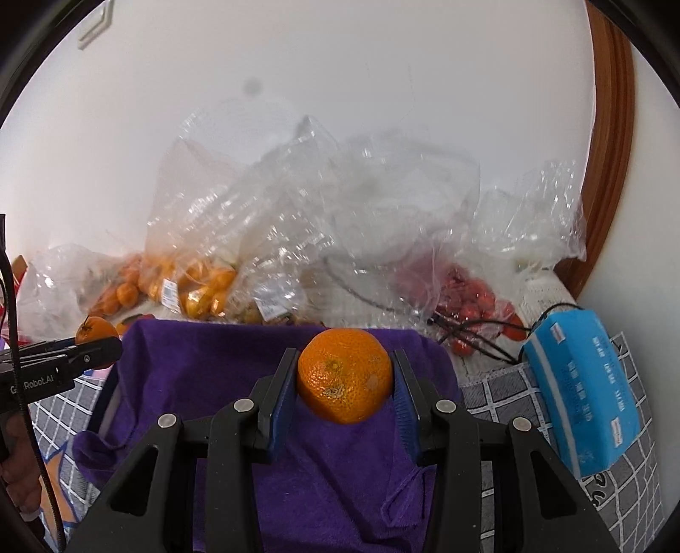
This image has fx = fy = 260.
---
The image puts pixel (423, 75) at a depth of 218 mm.
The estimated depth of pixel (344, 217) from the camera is 203 mm.
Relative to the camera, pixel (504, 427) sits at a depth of 66 mm.
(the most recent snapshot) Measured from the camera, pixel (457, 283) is 273 mm away.
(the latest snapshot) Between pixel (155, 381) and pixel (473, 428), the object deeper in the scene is pixel (155, 381).
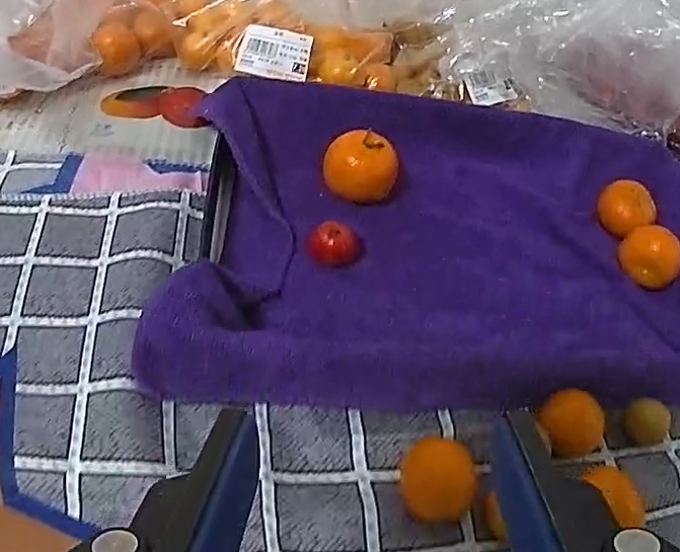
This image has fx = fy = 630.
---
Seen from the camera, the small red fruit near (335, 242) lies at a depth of 322 mm.
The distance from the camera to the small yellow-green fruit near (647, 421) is 283 mm.
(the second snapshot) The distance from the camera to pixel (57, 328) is 279 mm.
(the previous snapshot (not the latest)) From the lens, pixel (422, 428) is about 67 mm away.
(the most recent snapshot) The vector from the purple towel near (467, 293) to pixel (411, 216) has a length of 62 mm.
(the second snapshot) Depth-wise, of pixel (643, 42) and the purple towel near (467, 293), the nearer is the purple towel near (467, 293).
